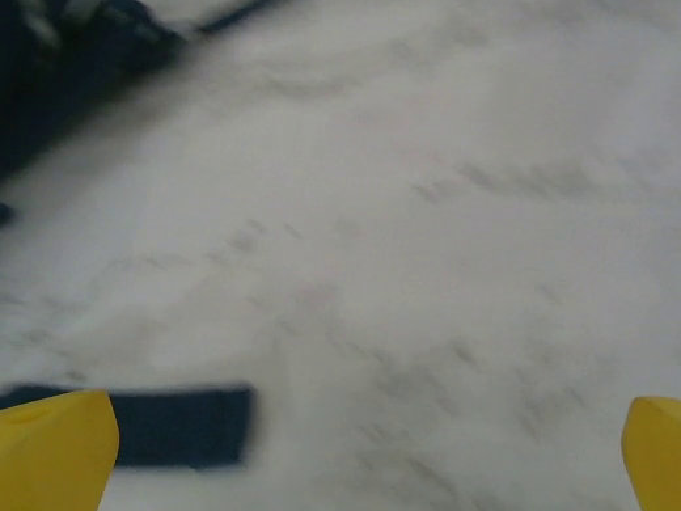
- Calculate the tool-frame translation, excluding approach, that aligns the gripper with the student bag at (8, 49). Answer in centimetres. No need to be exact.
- 17 centimetres left and 5 centimetres up
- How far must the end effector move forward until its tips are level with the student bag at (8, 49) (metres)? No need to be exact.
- 0.17 metres
